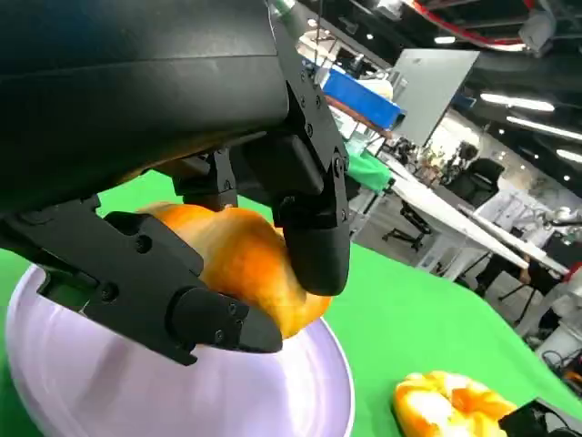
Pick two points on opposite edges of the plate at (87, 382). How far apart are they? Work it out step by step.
Physical span ≈ 17.2 cm
Edge pixels: (6, 344), (353, 409)
Span in pixels = √((353 - 6)² + (409 - 344)²) = 353 px
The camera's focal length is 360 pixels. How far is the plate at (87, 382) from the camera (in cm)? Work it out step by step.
Depth = focal length · physical span / span in pixels = 360 · 17.2 / 353 = 17.5 cm
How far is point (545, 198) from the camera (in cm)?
575.7
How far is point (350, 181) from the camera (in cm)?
99.4
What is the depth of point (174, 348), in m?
0.107
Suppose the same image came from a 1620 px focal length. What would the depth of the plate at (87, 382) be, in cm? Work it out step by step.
Depth = focal length · physical span / span in pixels = 1620 · 17.2 / 353 = 78.9 cm
